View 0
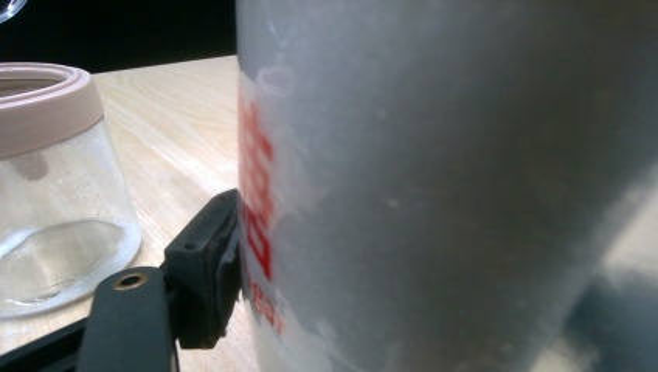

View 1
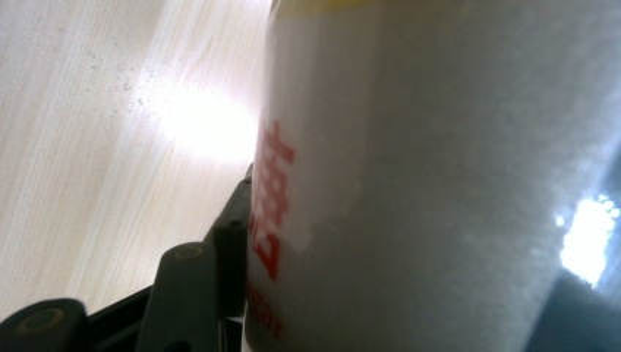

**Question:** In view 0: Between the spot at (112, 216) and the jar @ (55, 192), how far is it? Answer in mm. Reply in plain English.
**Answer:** The straight-line distance between the jar @ (55, 192) and the spot at (112, 216) is 30 millimeters.

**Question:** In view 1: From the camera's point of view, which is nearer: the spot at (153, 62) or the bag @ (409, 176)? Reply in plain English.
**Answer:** Between the spot at (153, 62) and the bag @ (409, 176), the one closer to the camera is the bag @ (409, 176).

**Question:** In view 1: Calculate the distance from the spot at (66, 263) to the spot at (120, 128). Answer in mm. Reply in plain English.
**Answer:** The real-world distance between the spot at (66, 263) and the spot at (120, 128) is approximately 93 millimeters.

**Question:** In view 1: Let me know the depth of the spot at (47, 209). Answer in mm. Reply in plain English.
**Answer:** The spot at (47, 209) has a depth from the camera of 175 millimeters.

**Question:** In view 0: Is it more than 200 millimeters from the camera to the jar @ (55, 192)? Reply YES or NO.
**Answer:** NO

